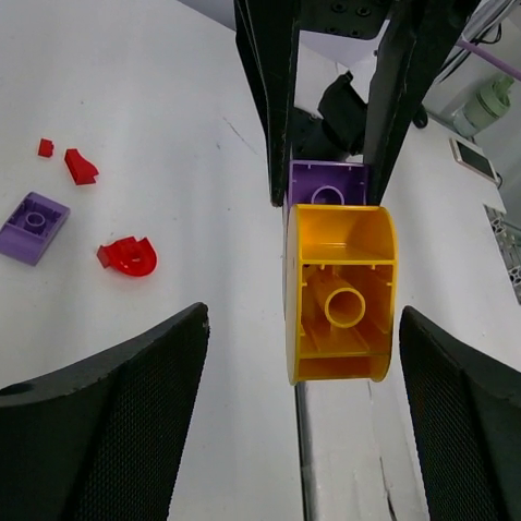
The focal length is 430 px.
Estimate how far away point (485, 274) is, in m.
0.799
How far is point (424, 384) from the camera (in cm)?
11.4
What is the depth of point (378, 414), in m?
0.495
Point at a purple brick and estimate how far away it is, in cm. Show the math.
Pixel: (38, 218)
Edge pixels: (12, 256), (50, 199)
Span in pixels = sqrt((50 - 12)**2 + (256 - 199)**2) = 69 px
Actual span ~ 5.7 cm
Depth = focal length * actual span / span in pixels = 430 * 5.7 / 69 = 35.5 cm
